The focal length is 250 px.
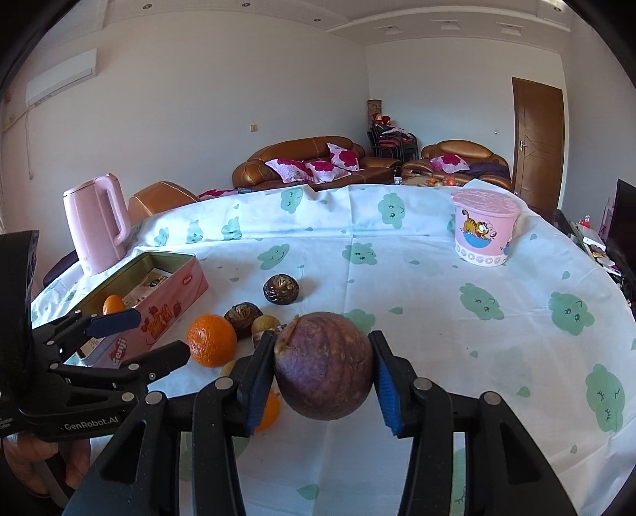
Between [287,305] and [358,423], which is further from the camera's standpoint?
[287,305]

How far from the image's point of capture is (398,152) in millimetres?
3284

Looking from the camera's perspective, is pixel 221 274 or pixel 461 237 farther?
pixel 221 274

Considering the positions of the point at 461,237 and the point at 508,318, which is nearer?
the point at 508,318

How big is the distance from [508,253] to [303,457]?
342 mm

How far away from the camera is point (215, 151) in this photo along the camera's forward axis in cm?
217.0

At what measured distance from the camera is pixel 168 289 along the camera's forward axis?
0.783 ft

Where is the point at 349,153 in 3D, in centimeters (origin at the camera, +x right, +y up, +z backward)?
(38.2, 158.2, -293.7)

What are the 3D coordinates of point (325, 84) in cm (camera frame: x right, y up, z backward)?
(7.0, 283.3, -284.6)

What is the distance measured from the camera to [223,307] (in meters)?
0.263

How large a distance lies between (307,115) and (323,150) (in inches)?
24.85

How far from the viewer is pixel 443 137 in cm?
312.8

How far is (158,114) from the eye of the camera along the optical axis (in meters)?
1.559

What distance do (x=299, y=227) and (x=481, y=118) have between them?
4.021 metres

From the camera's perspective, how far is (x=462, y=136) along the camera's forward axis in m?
2.919

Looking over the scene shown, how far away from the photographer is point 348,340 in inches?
3.62

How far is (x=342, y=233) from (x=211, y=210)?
27.1cm

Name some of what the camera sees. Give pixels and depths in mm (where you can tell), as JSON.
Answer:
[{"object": "purple passion fruit", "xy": [324, 371], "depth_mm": 83}, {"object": "pink cartoon cup", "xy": [485, 226], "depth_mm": 246}, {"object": "pink kettle", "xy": [97, 222]}]
